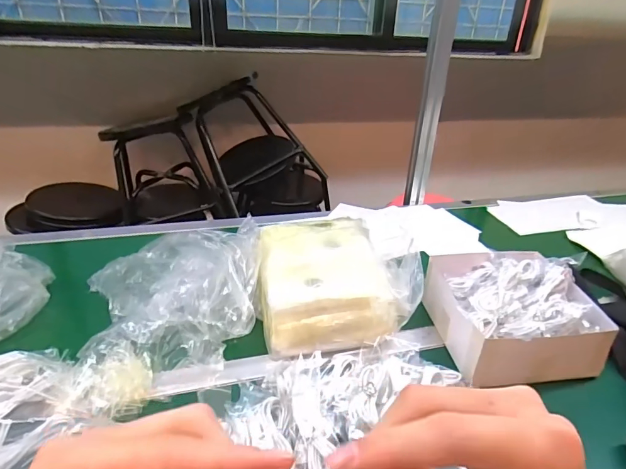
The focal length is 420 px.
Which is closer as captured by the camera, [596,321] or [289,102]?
[596,321]

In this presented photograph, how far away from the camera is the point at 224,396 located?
561mm

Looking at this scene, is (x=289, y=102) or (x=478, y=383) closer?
(x=478, y=383)

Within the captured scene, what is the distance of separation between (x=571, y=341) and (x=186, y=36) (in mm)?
1622

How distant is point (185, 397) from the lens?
1.828ft

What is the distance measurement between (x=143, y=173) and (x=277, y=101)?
0.591 m

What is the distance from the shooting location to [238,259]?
2.020 ft

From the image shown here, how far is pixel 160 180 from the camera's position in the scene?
1547mm

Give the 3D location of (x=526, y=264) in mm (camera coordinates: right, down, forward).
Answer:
(336, 48, 649)

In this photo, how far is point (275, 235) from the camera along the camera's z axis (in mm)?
701

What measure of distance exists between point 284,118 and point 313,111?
11.3 centimetres

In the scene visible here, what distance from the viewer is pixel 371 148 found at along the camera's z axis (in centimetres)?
127.2

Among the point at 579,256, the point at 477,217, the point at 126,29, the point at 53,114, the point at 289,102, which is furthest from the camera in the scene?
the point at 53,114

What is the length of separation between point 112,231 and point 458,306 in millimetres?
719

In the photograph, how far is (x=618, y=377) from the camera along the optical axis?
0.586 meters

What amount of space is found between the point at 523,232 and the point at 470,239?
0.508 feet

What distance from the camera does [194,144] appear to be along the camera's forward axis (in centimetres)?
164.6

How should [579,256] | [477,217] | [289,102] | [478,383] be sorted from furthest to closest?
[289,102]
[477,217]
[579,256]
[478,383]

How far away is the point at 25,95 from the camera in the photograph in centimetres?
208.5

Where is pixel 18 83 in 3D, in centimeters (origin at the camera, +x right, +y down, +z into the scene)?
(-136.3, -70.0, 203.0)

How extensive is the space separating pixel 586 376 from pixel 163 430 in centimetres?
62.2

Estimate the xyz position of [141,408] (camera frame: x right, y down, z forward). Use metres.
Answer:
(-0.216, 0.221, 0.545)

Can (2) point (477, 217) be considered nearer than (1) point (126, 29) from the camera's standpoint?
Yes
